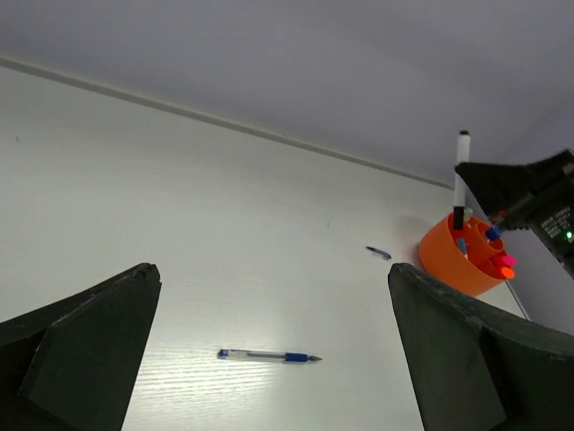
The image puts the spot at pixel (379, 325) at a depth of 58cm.
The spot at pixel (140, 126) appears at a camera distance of 60cm.
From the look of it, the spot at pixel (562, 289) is 80cm from the camera.
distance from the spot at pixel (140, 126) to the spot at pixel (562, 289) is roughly 87cm
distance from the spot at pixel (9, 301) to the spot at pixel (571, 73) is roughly 103cm
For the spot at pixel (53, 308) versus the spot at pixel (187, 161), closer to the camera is the spot at pixel (53, 308).
